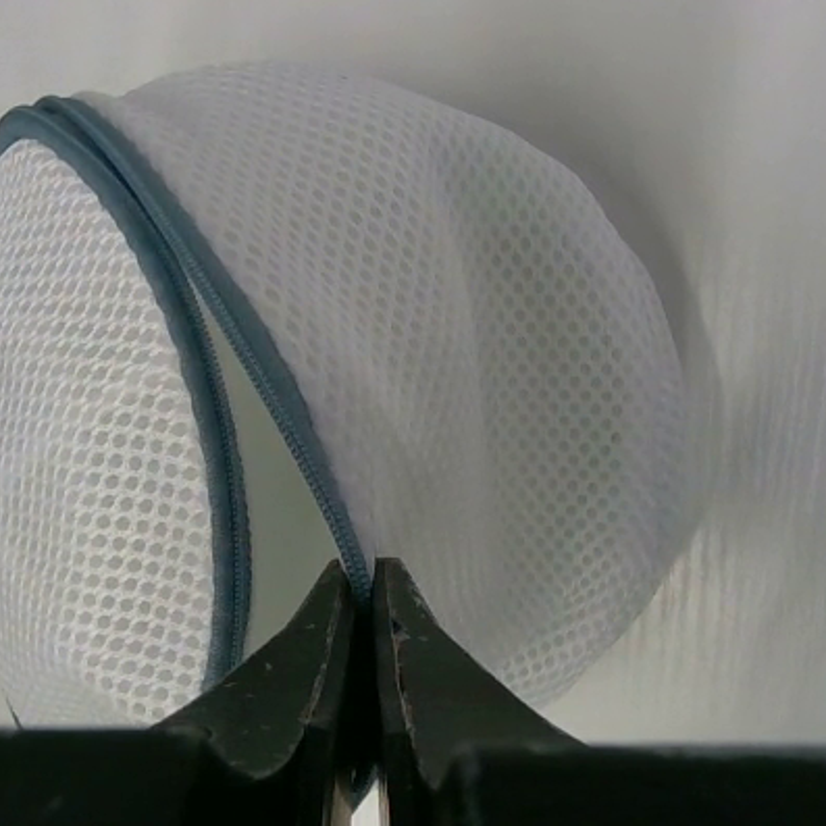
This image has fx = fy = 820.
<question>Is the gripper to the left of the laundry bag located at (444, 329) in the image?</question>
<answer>yes</answer>
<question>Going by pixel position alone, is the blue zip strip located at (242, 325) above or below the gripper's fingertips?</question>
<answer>above</answer>
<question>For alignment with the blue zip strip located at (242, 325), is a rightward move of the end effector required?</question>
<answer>no</answer>
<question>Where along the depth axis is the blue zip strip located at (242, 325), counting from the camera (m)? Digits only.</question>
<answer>0.123</answer>
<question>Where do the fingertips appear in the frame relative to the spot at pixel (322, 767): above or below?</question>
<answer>above</answer>
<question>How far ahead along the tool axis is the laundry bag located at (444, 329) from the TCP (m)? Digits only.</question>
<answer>0.035</answer>
